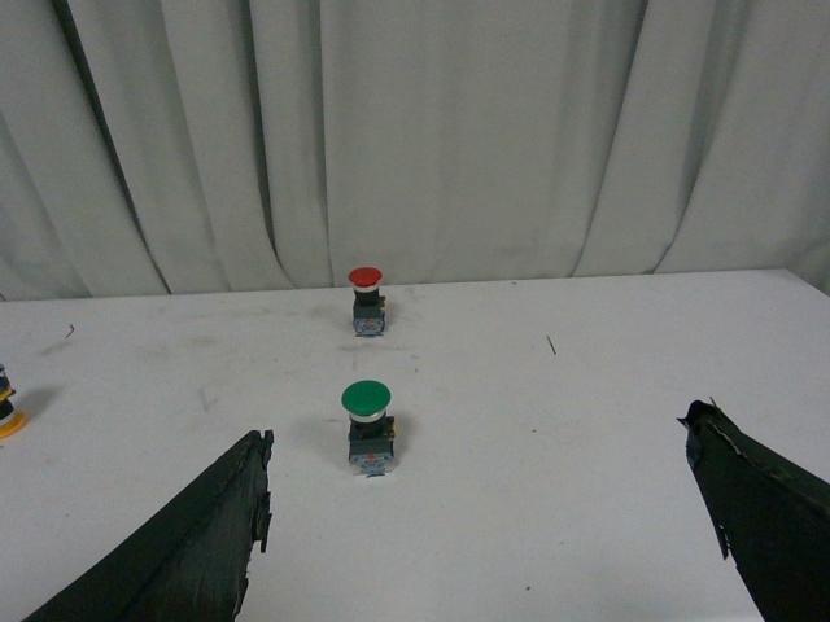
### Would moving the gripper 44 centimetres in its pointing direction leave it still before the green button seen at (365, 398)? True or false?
false

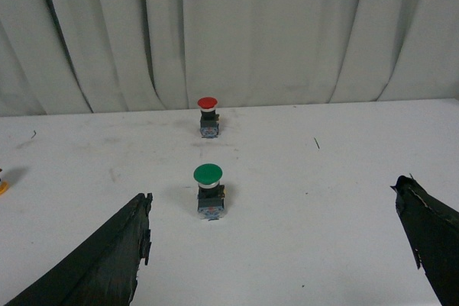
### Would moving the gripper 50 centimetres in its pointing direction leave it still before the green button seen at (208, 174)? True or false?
false

